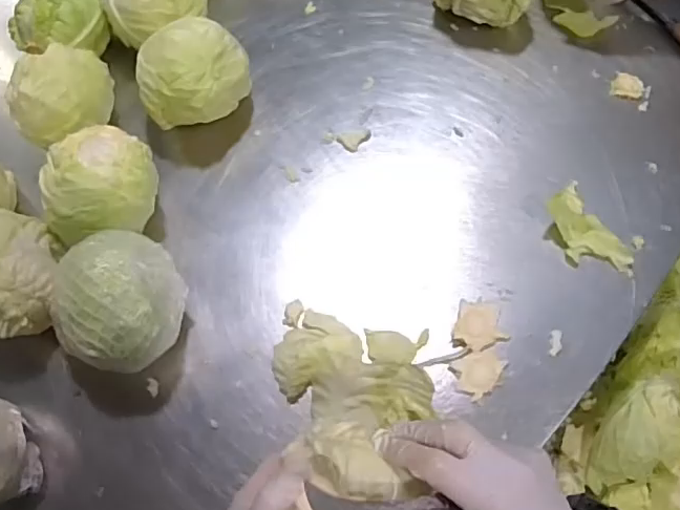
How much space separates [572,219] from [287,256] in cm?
29.6

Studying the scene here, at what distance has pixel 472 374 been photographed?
1.947 ft

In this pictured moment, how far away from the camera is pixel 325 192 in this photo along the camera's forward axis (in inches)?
26.83

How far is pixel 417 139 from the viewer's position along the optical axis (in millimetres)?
703

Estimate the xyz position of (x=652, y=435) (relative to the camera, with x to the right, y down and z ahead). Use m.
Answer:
(0.381, 0.222, 0.699)

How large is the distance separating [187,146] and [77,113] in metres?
0.135

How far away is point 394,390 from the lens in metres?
0.570

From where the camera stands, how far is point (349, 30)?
758mm

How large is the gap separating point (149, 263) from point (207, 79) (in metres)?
0.204

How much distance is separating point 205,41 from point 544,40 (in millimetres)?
416

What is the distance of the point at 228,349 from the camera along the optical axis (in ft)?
2.059

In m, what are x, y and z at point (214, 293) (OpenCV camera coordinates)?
(-0.127, 0.040, 0.648)

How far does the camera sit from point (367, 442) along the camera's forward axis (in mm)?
373

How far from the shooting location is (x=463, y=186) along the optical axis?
67.8 cm

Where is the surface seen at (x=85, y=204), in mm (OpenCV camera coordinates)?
(-242, -47, 578)

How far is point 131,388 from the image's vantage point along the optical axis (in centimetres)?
60.9

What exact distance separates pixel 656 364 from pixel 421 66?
0.496m
